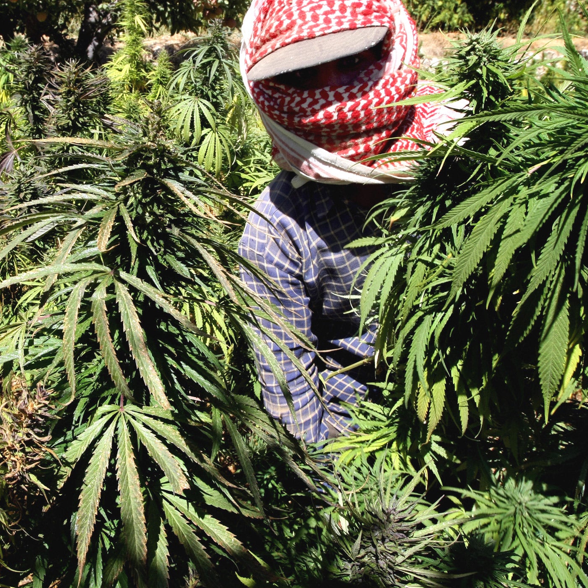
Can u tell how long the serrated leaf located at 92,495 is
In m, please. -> 0.136 m end to end.
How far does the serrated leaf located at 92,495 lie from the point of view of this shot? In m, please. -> It's 0.578 m away.
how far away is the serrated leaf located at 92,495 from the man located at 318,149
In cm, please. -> 55.1 cm or so.
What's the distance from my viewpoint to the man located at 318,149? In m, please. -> Maybe 0.925 m.
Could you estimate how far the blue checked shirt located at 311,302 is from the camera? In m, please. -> Around 1.079 m.
